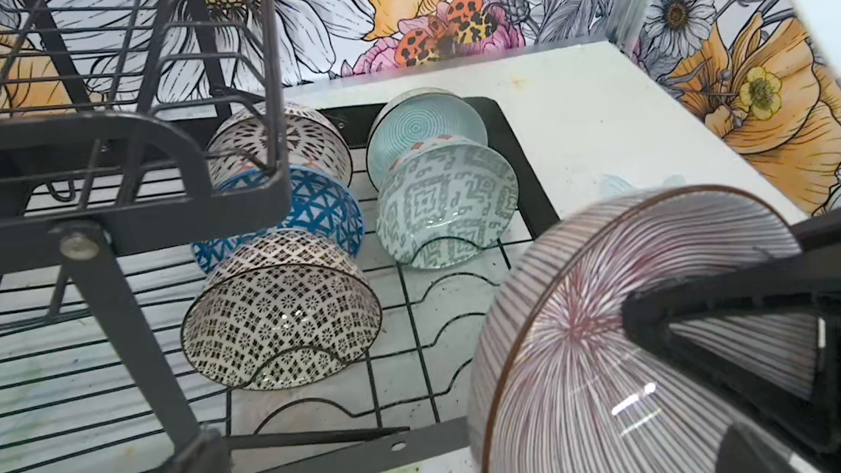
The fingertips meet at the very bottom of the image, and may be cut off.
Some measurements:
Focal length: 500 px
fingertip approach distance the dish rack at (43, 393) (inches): 7
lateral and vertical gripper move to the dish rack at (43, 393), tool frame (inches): left by 11; down by 7
